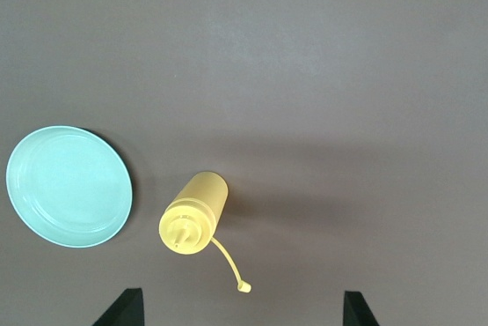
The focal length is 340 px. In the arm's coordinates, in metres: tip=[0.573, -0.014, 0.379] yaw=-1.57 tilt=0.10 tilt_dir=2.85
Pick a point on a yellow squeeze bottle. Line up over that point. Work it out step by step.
Yellow squeeze bottle: pixel (190, 220)
Spot straight below the gripper: (267, 160)
Error right in the image ≈ -0.081 m
Error up in the image ≈ -0.037 m
Image right, in the arm's axes = (cos(yaw), sin(yaw)) = (cos(-1.57), sin(-1.57)) = (0.001, -1.000)
Image up, in the arm's axes = (-sin(yaw), cos(yaw)) = (1.000, 0.001)
Move = error right × image right + error up × image up = -0.081 × (0.001, -1.000) + (-0.037) × (1.000, 0.001) = (-0.037, 0.081) m
Target = tip + move = (0.573, -0.014) + (-0.037, 0.081) = (0.536, 0.067) m
Distance to move = √((-0.037)² + 0.081²) = 0.089 m
Already lined up (within 0.02 m)? 0.089 ≥ 0.02, so no
